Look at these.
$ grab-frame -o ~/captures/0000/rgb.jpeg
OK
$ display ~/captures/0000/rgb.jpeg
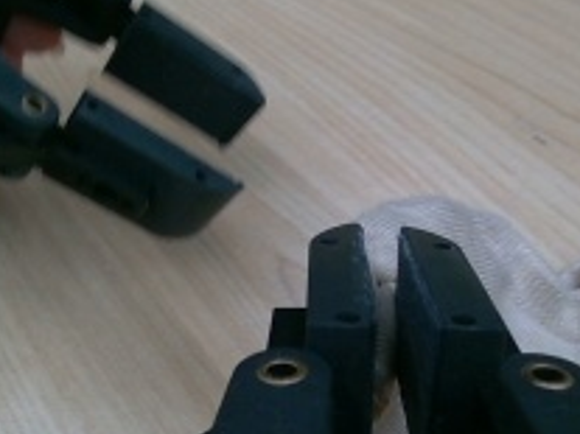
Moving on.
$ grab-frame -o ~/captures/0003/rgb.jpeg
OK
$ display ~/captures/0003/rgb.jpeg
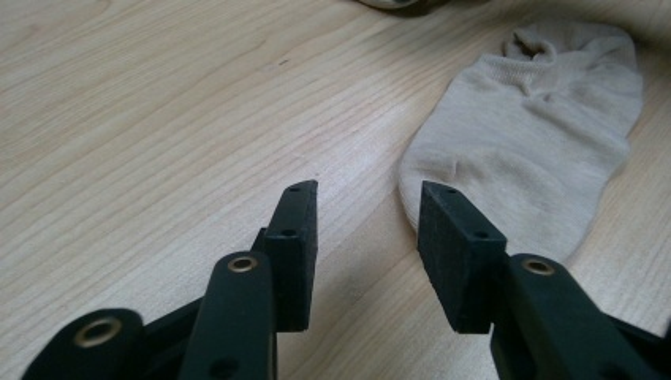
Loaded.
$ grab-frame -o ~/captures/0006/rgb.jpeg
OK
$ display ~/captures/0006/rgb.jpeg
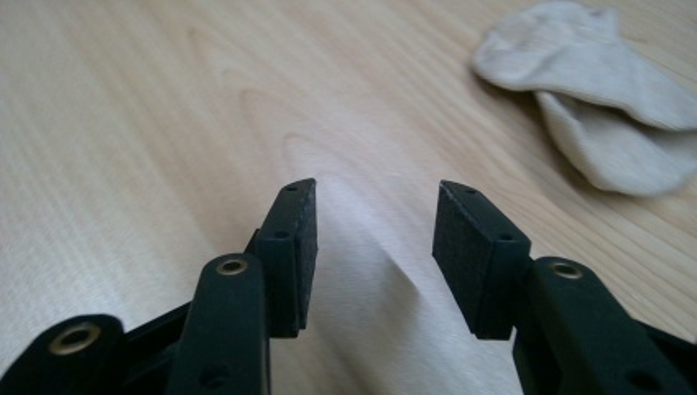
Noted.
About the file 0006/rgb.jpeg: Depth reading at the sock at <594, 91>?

15.0 centimetres

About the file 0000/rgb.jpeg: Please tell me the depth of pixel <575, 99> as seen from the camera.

23.6 centimetres

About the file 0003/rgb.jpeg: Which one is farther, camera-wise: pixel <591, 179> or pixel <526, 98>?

Pixel <526, 98>

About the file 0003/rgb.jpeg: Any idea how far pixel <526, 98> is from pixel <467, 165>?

5.8 centimetres

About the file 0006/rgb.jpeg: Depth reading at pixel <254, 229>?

11.9 centimetres

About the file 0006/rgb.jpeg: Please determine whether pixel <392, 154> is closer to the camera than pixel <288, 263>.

No

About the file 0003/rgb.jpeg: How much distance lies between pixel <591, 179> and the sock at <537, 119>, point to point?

3.9 centimetres

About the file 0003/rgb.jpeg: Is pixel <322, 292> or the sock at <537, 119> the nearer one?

Pixel <322, 292>

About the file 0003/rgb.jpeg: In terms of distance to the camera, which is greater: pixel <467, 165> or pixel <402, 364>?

Pixel <467, 165>

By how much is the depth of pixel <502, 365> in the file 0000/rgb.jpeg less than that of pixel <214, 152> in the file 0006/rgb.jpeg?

6.1 centimetres

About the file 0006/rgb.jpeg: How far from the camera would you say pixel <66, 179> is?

11.9 centimetres

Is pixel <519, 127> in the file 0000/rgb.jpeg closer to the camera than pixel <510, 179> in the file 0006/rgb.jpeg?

No

